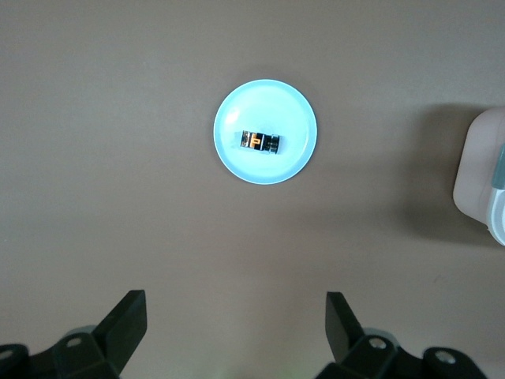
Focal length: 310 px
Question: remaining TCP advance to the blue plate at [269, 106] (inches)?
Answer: 16.0 in

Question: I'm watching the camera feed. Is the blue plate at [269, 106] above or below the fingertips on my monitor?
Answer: above

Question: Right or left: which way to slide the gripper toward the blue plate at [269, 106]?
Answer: right

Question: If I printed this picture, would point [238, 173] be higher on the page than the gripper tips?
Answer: yes

